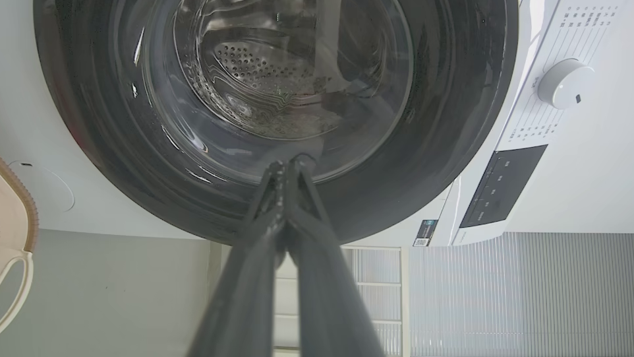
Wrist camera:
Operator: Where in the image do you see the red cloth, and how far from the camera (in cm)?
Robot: I can't answer that: there isn't a red cloth in the photo.
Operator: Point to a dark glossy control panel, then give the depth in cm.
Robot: x=502, y=183, 50.7 centimetres
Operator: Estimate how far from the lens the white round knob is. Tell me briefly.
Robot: It's 38.8 centimetres away.
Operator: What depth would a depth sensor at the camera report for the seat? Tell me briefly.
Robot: I can't tell, because I don't see any seat.
